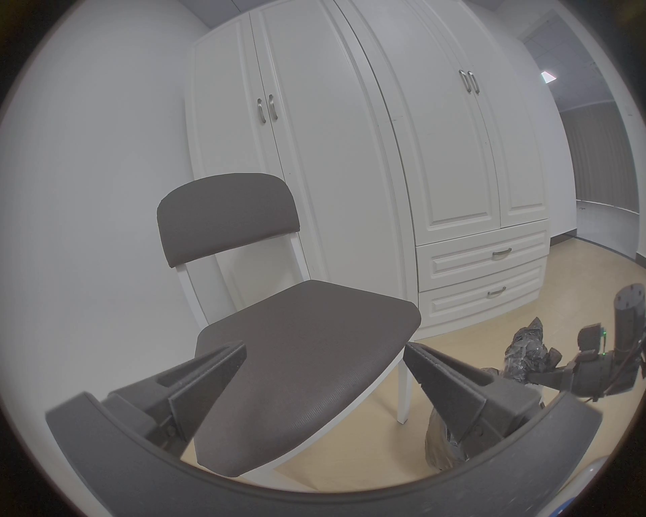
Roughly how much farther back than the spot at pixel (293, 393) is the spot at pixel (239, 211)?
The depth offset of the spot at pixel (239, 211) relative to the spot at pixel (293, 393) is 0.259 meters.
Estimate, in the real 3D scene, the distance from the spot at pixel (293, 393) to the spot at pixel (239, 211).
The 3D distance between the spot at pixel (293, 393) and the spot at pixel (239, 211) comes to 0.428 meters.
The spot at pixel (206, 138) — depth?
The camera is separated from the spot at pixel (206, 138) by 0.545 meters.
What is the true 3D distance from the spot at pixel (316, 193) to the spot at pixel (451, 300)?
The spot at pixel (451, 300) lies at a distance from the spot at pixel (316, 193) of about 0.683 meters.
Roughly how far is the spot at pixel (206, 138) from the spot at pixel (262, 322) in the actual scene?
Measured point to point, the spot at pixel (206, 138) and the spot at pixel (262, 322) are 0.750 meters apart.
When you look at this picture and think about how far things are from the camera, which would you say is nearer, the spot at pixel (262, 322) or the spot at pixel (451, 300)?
Of the spot at pixel (262, 322) and the spot at pixel (451, 300), the camera is closer to the spot at pixel (262, 322).
